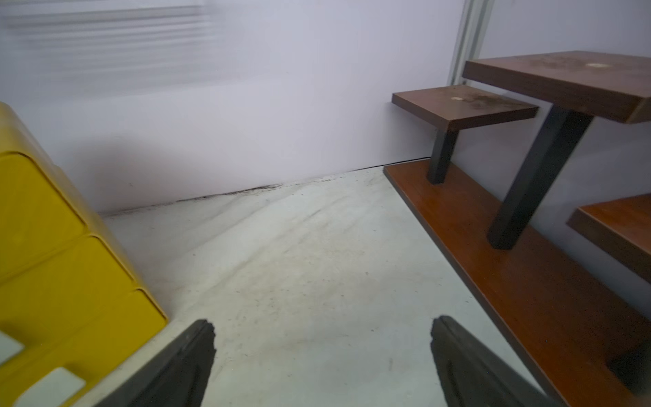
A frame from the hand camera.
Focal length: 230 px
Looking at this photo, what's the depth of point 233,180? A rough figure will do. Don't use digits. forty-eight centimetres
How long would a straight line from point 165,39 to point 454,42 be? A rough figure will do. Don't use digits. forty-nine centimetres
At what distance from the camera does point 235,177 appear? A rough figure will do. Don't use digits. forty-seven centimetres
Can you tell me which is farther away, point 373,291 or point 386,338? point 373,291
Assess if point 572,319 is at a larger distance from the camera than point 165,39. no
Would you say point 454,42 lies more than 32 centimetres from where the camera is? yes
